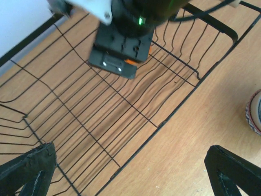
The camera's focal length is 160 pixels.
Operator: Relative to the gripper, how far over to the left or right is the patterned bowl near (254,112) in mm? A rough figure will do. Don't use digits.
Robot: Right by two hundred thirty-six millimetres
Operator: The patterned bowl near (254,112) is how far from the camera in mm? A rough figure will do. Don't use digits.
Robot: Three hundred one millimetres
